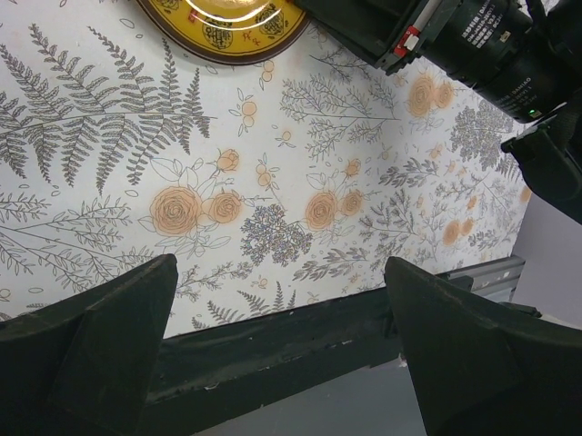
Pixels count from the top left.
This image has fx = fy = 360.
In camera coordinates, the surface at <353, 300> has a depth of 43.6 cm.
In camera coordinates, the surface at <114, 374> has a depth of 9.5 cm.
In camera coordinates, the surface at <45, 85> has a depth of 20.6 cm.
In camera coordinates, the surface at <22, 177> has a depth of 21.4 cm.
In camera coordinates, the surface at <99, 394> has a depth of 8.8 cm.
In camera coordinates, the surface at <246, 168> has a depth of 29.7 cm.
